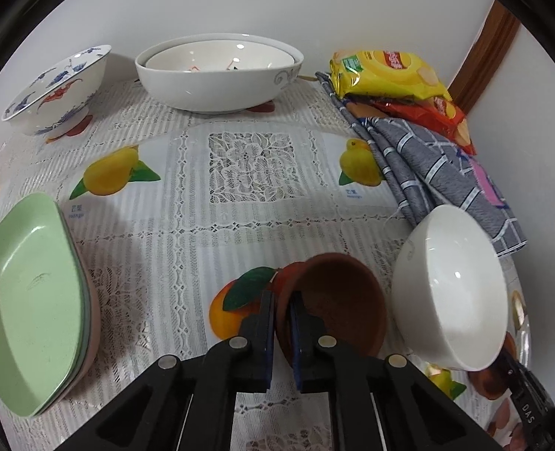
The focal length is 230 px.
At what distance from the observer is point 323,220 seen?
180mm

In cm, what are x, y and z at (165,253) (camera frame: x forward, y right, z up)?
(14.0, -7.6, -1.8)

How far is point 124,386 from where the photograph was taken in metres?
0.089

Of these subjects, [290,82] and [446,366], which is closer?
[446,366]

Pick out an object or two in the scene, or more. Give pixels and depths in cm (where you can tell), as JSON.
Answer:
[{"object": "folded grey checked cloth", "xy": [432, 168], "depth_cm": 17.0}, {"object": "brown clay bowl", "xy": [339, 305], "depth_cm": 13.1}, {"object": "white bowl", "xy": [451, 290], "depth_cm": 15.3}, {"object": "lace tablecloth", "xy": [247, 160]}, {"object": "back stand nested white bowls", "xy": [221, 79], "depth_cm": 16.2}, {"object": "blue-and-red patterned bowl", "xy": [58, 90]}]

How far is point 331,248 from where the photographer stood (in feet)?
0.552

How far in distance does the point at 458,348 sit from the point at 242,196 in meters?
0.243

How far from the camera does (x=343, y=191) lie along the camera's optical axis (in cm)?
20.2

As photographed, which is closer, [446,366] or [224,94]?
[446,366]

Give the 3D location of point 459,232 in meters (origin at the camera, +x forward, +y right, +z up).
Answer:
(0.145, 0.150, -0.003)

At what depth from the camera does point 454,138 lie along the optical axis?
27.3cm

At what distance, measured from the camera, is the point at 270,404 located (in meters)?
0.105

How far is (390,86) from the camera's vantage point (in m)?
0.252

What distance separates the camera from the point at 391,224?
0.637ft

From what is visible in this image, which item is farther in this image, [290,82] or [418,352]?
[290,82]

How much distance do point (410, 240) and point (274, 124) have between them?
174 millimetres

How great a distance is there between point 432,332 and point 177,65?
0.381m

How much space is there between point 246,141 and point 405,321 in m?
0.196
